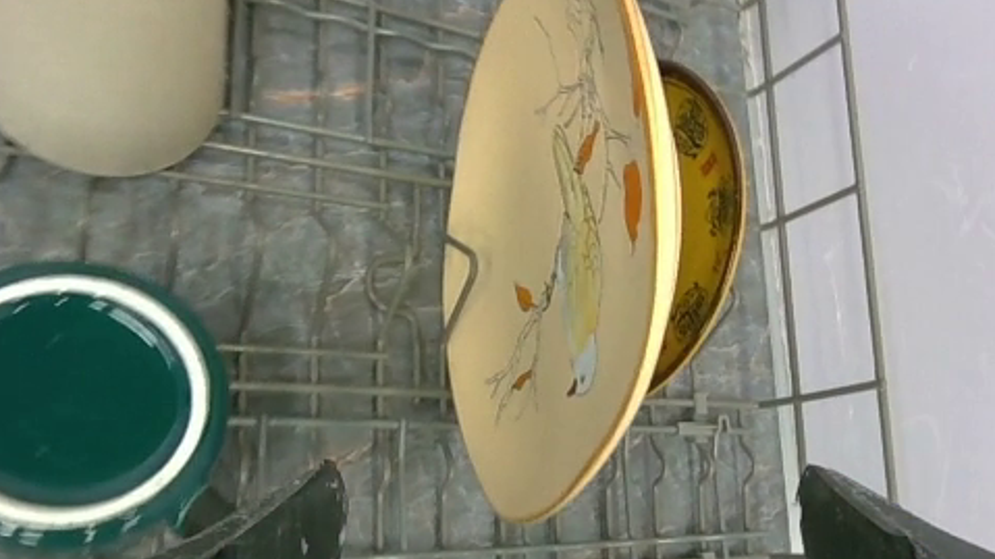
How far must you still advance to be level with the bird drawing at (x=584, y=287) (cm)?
About 12.7cm.

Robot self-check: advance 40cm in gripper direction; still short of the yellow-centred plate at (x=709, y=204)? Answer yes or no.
No.

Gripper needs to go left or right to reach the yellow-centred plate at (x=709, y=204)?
Right.

